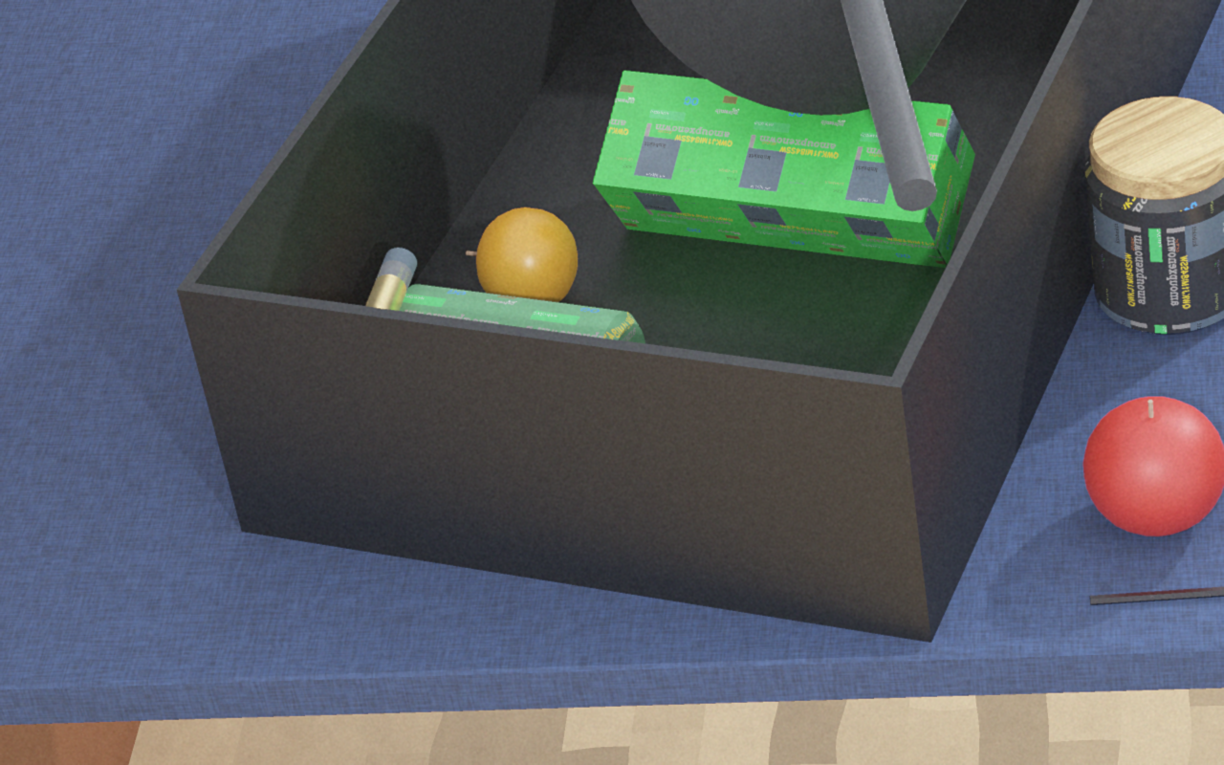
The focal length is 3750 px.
distance the box at pixel [774, 173] to the surface at [176, 605]: 0.42 m.
the jar at pixel [1158, 214] depth value: 2.03 m.
the surface at [1194, 755] rearward offset from the box at pixel [774, 173]: 0.71 m.
